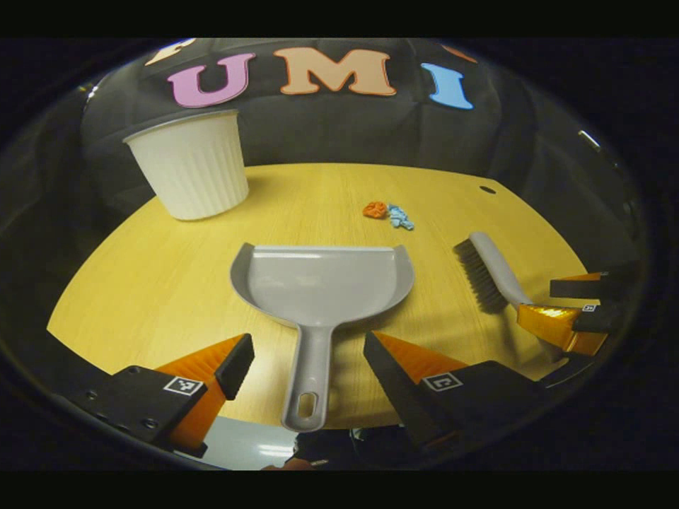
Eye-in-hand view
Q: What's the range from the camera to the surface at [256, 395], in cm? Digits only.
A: 13.7
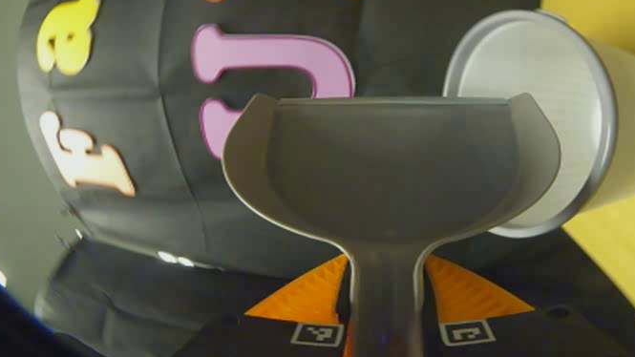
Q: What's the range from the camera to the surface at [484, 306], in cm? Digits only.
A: 7.9
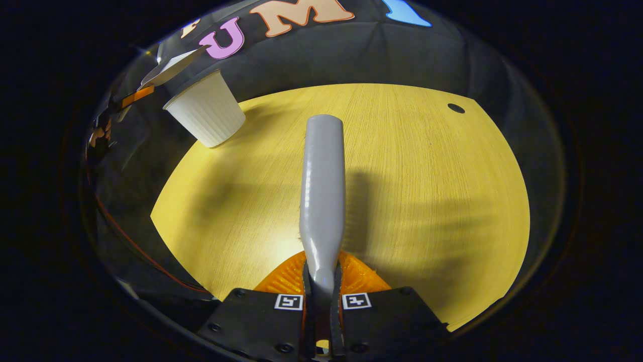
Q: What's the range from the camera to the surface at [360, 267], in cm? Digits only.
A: 10.1
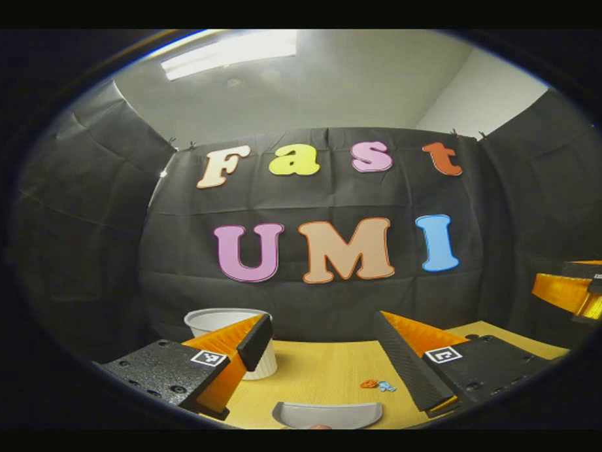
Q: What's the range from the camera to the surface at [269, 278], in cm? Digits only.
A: 54.5
